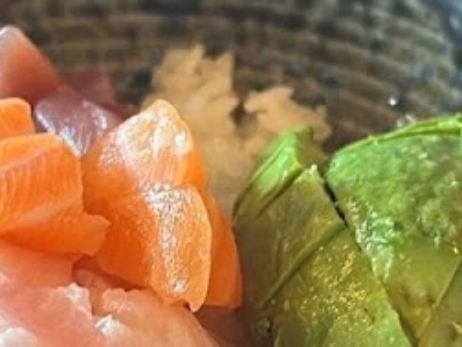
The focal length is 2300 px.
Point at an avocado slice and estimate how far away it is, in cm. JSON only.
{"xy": [329, 311], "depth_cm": 41.1}
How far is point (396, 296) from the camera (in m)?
0.408
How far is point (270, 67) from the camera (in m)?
0.489
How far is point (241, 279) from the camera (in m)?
0.433
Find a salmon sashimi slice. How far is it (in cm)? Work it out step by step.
Pixel: (156, 206)
Edge pixels: (131, 114), (182, 305)
Apparent size = √((182 - 131)² + (305 - 114)²) = 198 px
True size ≈ 3.5 cm
Distance from the camera = focal length × true size / apparent size = 2300 × 3.5 / 198 = 40.7 cm
